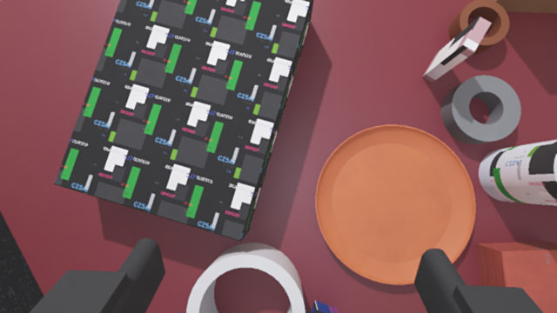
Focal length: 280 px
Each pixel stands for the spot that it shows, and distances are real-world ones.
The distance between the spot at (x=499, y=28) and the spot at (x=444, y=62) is 0.08m.
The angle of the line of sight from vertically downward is 6 deg.
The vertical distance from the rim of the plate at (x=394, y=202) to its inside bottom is 0.01m.
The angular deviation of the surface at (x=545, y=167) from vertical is 0 deg.
